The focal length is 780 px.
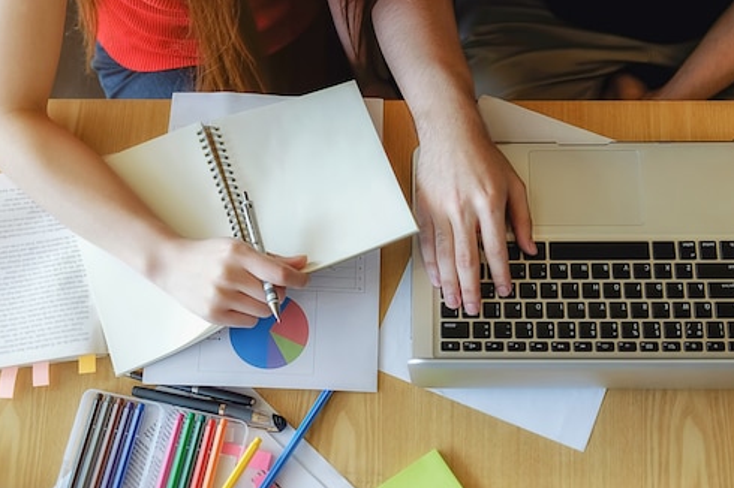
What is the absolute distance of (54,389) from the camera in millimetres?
755

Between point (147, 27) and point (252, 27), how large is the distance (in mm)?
161

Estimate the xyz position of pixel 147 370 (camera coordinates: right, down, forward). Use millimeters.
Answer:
(-208, 120, 745)

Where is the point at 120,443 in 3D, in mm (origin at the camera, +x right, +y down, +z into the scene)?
(-228, 186, 729)

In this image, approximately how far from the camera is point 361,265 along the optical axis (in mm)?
763

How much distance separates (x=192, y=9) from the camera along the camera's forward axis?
2.70 ft

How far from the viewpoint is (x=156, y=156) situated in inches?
31.1

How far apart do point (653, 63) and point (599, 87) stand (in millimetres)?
74

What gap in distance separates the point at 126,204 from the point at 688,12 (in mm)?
739

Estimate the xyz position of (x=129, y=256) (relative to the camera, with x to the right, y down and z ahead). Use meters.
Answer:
(-0.22, 0.01, 0.74)

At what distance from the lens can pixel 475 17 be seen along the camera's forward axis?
1.09 m

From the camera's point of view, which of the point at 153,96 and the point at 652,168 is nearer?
the point at 652,168

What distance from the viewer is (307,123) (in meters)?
0.79

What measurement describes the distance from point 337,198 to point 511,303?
190 millimetres

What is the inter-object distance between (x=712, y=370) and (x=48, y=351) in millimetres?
596

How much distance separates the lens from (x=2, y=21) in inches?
29.1

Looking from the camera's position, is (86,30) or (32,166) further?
(86,30)

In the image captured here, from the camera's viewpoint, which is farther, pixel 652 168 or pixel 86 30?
pixel 86 30

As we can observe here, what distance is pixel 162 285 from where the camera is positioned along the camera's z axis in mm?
735

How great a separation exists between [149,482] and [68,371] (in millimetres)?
136

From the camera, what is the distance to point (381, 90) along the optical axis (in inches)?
40.0
